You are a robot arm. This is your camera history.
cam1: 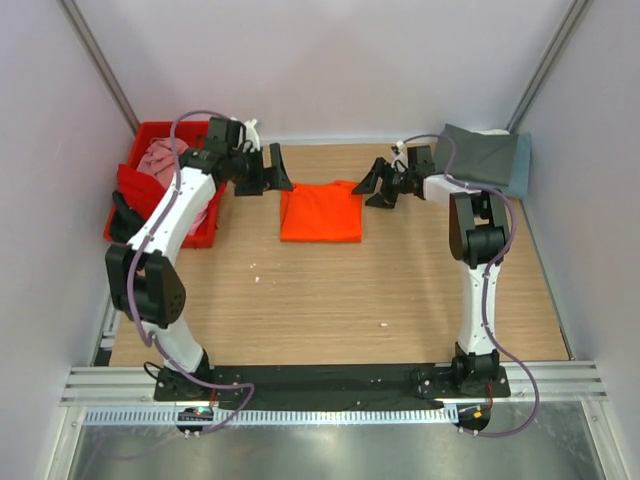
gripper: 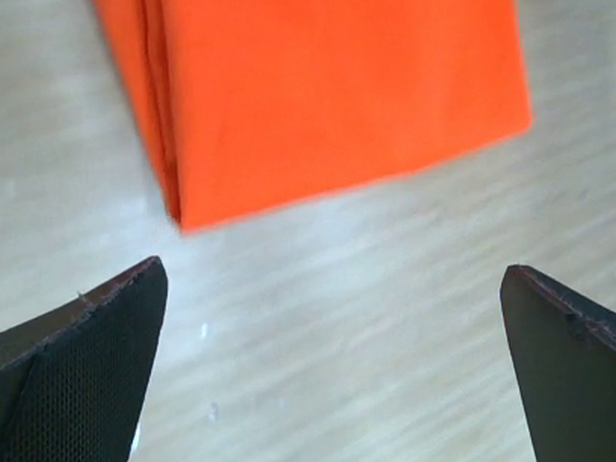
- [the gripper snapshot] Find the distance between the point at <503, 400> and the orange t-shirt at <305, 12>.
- Straight-line distance, the point at <503, 400> to the orange t-shirt at <305, 12>: 0.342 m.
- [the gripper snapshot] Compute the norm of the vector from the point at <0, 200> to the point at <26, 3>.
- The distance from the point at <0, 200> to the point at <26, 3> is 0.093 m.
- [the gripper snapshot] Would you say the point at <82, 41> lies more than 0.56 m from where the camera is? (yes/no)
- No
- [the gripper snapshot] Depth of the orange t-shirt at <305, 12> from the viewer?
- The depth of the orange t-shirt at <305, 12> is 0.305 m.
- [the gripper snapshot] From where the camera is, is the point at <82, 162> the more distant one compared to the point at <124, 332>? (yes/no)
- Yes
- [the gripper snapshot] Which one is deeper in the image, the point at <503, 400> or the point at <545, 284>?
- Of the point at <545, 284> and the point at <503, 400>, the more distant from the viewpoint is the point at <503, 400>.
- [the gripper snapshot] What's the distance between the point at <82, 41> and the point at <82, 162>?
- The distance from the point at <82, 41> to the point at <82, 162> is 0.059 m.
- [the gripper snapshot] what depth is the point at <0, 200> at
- The point at <0, 200> sits 0.294 m from the camera.
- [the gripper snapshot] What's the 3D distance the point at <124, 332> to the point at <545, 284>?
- distance from the point at <124, 332> to the point at <545, 284> is roughly 0.086 m
